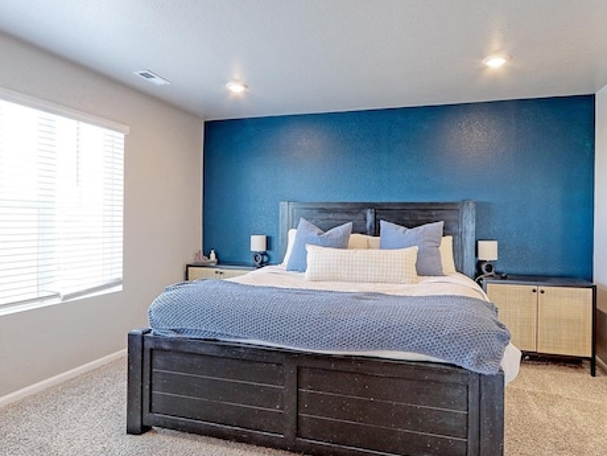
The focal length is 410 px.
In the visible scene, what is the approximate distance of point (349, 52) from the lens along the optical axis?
282 centimetres

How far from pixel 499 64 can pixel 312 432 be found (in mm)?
2744

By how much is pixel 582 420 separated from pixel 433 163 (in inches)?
97.8

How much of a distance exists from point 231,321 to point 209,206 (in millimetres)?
2995

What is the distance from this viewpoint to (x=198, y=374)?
2254mm

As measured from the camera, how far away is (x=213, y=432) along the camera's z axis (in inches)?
87.7

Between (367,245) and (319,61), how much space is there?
1.66m

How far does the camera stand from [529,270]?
12.5 ft

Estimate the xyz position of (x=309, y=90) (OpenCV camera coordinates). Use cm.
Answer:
(6, -123, 372)

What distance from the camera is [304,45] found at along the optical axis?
8.99ft

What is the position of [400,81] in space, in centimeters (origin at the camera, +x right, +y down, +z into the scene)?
(81, -121, 338)

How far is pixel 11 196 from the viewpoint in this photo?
9.46 ft

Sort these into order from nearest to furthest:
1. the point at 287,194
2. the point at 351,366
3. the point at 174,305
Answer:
the point at 351,366, the point at 174,305, the point at 287,194

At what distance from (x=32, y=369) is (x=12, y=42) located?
86.4 inches

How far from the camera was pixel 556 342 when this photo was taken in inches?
130

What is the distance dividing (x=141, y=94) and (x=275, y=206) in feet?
5.62

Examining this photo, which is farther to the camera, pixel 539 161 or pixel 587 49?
pixel 539 161

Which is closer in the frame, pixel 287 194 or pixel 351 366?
pixel 351 366

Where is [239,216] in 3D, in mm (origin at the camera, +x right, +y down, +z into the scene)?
(-727, -139, 4839)

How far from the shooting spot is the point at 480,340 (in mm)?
1741

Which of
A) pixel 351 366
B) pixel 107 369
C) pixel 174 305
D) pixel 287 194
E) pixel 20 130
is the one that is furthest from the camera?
pixel 287 194

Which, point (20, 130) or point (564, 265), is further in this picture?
point (564, 265)

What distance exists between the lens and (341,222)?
426 cm
